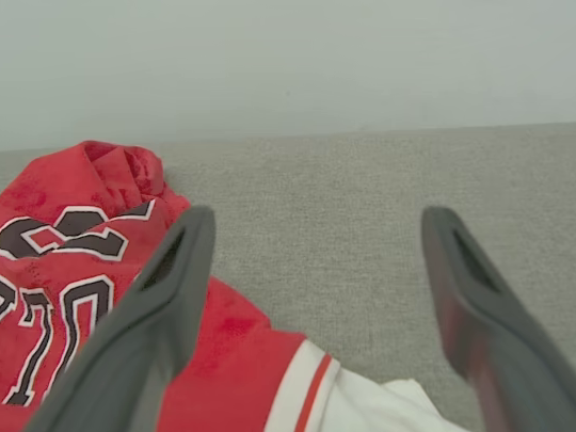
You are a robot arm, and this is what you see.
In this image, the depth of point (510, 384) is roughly 7.0 cm.
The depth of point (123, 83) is 65.1 cm.
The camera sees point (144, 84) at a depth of 64.8 cm.
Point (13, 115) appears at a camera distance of 69.8 cm.
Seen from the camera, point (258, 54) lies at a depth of 60.8 cm.
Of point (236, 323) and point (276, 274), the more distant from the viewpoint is point (276, 274).
